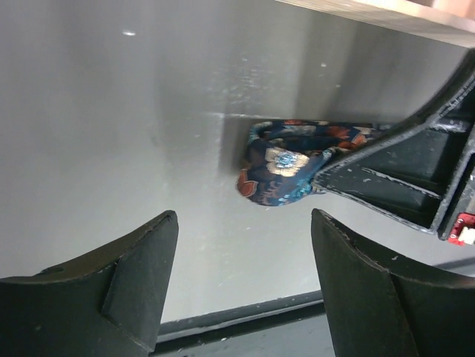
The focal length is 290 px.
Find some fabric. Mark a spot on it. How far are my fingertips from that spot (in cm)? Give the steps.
Where the fingertips would meet: at (243, 216), depth ≈ 14.9 cm
Fabric: at (287, 152), depth ≈ 18.1 cm
Ahead = object depth − fingertip depth = 18.1 − 14.9 = 3.2 cm
Right of the fingertips ≈ 2.8 cm
Down from the fingertips ≈ -3.6 cm
Distance = √(ahead² + right² + down²) = √(3.2² + 2.8² + (-3.6)²) = 5.6 cm
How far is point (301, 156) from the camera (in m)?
0.184
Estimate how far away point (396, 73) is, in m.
0.235
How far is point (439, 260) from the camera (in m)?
0.396
